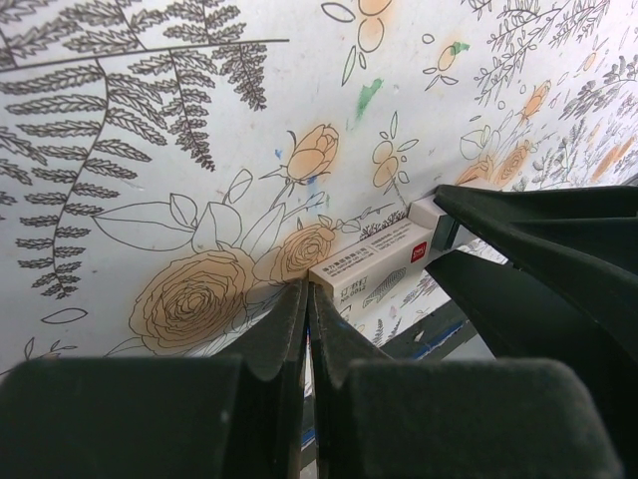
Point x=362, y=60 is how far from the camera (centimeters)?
10.6
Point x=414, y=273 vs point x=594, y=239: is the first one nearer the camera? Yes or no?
no
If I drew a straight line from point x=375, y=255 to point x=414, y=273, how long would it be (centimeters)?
3.8
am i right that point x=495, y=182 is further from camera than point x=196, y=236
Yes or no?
yes
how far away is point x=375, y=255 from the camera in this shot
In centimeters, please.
15.3
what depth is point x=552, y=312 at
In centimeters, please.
15.8
